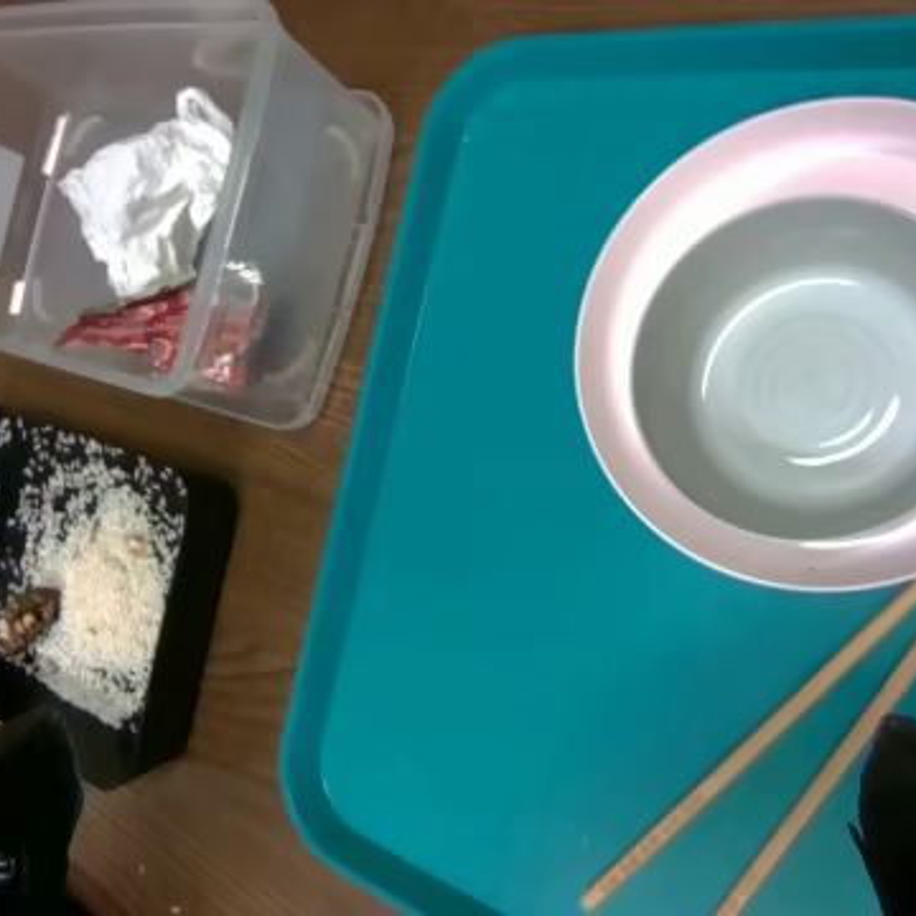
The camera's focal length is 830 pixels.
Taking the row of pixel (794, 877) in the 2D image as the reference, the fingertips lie above it.
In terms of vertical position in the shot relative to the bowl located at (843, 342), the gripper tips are further down.
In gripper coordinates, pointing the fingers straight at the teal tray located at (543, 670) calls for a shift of 33mm right and 168mm down.
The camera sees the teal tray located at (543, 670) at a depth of 367mm.
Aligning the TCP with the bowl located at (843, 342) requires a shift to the right.
